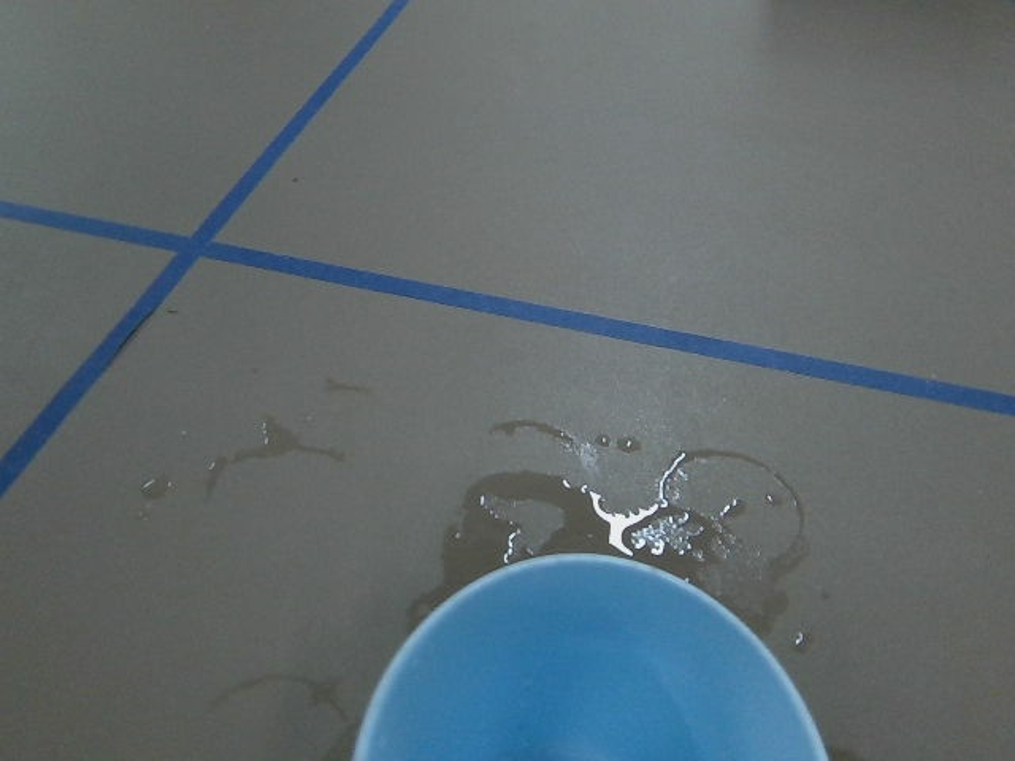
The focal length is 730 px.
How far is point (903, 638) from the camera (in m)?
0.216
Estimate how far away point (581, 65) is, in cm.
42.3
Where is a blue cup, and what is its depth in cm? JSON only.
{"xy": [689, 673], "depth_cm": 17.1}
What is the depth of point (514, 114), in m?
0.388
